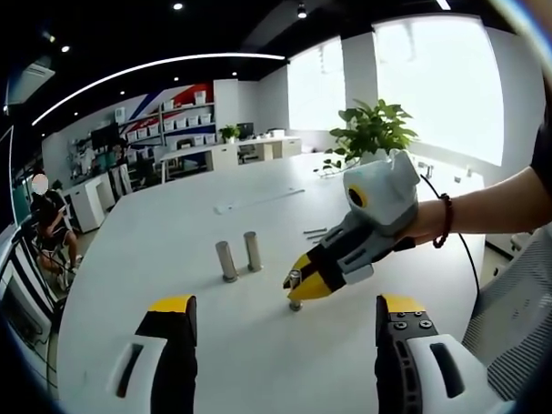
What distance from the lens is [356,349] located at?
0.156m

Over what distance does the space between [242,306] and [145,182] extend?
4321 mm

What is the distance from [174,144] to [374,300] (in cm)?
521.0

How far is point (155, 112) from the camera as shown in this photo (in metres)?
3.987

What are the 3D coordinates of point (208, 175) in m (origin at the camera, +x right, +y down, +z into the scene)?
(-0.355, -0.169, 0.967)

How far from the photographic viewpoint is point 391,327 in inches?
2.59

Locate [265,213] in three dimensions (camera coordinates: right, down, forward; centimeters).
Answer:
(-2.8, 1.6, 49.8)

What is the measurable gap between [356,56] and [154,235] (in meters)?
3.501

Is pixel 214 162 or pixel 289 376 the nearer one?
pixel 289 376

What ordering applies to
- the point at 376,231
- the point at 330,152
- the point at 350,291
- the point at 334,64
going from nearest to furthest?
the point at 376,231 → the point at 350,291 → the point at 330,152 → the point at 334,64

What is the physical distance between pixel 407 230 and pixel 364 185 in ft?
0.251

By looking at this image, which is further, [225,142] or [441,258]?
[225,142]

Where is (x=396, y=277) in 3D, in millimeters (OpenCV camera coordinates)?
(192, 111, 249)

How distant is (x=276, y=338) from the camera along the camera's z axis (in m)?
0.186

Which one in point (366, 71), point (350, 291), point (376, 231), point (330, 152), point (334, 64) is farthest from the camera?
point (334, 64)

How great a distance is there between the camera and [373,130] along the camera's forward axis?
0.701 m

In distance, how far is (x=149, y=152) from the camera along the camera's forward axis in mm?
3994

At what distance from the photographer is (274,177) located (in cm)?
80.8

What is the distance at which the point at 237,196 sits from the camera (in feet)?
2.049

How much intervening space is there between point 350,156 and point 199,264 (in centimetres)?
71.2

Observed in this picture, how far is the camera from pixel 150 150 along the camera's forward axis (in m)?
3.995

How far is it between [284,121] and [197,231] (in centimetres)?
475.0

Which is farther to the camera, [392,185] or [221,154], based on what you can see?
[221,154]
